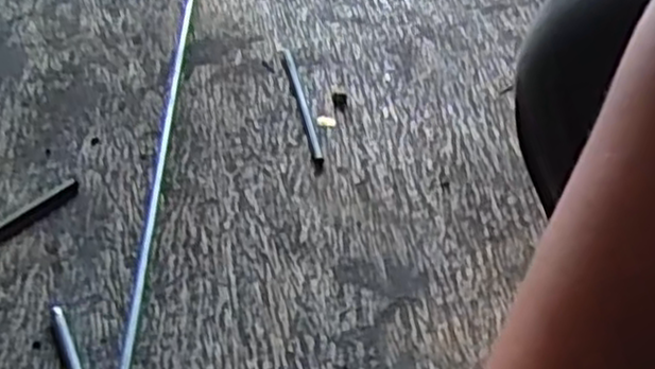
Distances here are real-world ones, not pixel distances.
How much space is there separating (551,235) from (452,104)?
2.369 feet

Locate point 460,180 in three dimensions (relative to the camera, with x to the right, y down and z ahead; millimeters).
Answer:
(148, -4, 899)

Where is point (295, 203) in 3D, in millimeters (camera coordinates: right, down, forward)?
(-34, 20, 883)

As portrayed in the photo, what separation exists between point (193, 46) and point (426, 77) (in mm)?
324

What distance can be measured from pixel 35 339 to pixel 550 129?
52.6 cm

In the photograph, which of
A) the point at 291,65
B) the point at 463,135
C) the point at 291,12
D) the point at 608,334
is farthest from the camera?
the point at 291,12

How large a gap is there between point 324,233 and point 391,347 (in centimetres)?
15.9

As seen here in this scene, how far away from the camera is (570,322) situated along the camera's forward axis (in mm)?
283

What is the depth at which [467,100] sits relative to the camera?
3.316ft

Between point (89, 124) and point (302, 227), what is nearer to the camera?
point (302, 227)

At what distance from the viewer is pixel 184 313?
2.522 ft

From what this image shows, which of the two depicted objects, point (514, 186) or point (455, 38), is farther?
point (455, 38)

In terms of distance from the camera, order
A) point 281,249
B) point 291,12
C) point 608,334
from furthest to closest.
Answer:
point 291,12, point 281,249, point 608,334

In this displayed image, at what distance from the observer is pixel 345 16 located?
116.6 cm

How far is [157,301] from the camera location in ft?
2.56

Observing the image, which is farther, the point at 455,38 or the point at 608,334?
the point at 455,38

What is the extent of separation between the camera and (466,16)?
1.17m

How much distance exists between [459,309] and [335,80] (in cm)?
40.2

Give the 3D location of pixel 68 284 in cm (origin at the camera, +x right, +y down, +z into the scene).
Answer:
(-25.4, 9.9, 80.0)

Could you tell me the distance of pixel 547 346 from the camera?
285 millimetres

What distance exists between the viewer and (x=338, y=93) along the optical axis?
3.364ft

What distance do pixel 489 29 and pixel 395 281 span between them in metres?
0.50

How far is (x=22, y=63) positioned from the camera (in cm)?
112.1
